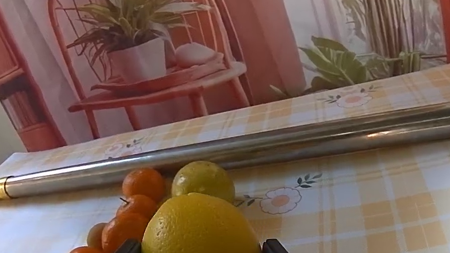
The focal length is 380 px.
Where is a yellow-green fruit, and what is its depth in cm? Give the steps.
Pixel: (204, 177)
Endpoints: (174, 177), (233, 183)
Size in the image = √((233 - 174)² + (183 - 177)²) = 59 px
Physical size ≈ 4.4 cm
Distance from the camera = focal length × physical size / size in the image = 380 × 4.4 / 59 = 28.3 cm
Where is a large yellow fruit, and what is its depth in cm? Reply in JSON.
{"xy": [201, 251], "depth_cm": 12.1}
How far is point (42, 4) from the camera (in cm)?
76.5
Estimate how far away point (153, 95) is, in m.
0.823
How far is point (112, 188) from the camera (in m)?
0.377
